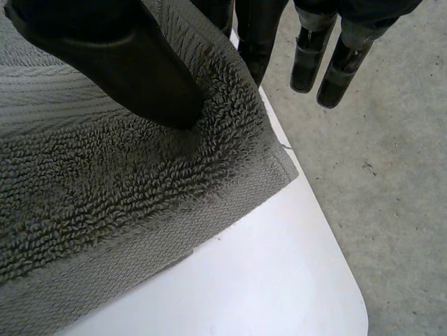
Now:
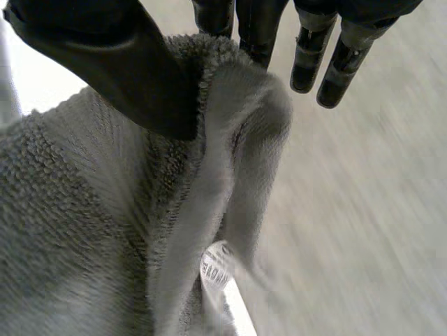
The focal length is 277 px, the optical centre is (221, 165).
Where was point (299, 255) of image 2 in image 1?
[381, 131]
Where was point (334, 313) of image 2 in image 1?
[424, 193]
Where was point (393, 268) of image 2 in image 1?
out of view
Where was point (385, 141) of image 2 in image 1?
out of view
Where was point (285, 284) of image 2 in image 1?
[361, 166]
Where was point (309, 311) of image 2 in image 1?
[391, 192]
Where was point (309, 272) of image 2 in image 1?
[393, 149]
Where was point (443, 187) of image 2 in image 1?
out of view
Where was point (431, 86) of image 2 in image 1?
out of view
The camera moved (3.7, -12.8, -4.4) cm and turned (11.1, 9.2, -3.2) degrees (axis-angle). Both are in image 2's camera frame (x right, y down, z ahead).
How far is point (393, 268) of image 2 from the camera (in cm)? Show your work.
Same point in image 1: out of view, so can't triangulate
Estimated depth ≈ 47.9 cm
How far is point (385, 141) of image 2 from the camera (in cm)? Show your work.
Same point in image 1: out of view, so can't triangulate
Estimated depth ≈ 50.4 cm
